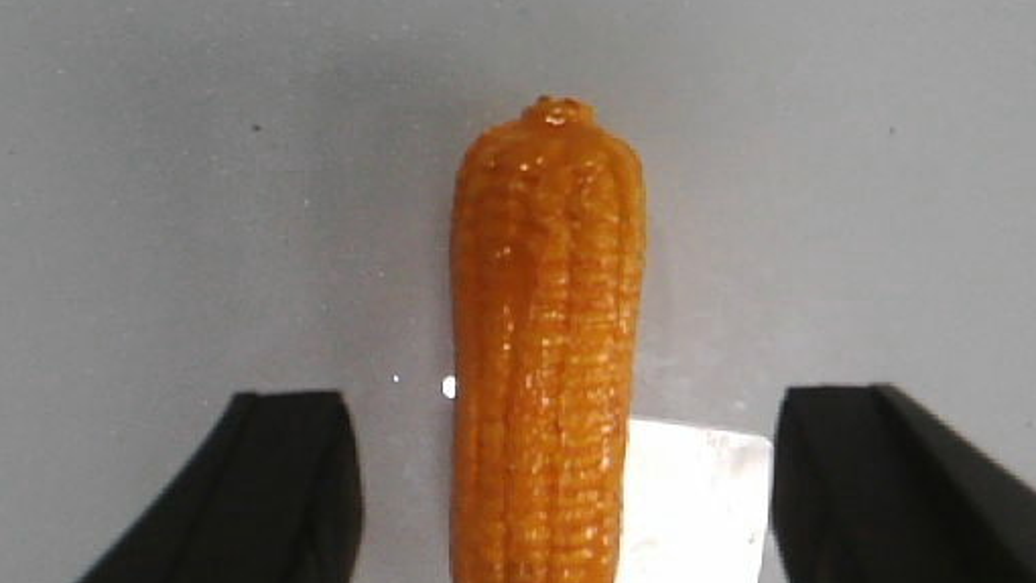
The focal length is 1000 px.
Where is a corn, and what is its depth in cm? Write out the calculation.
Pixel: (545, 248)
Endpoints: (458, 402), (628, 402)
Size in the image = 628 - 458 = 170 px
True size ≈ 3.7 cm
Depth = focal length · true size / size in the image = 1000 · 3.7 / 170 = 21.8 cm
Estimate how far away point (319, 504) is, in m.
0.094
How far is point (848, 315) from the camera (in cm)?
25.0
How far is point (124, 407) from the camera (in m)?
0.247
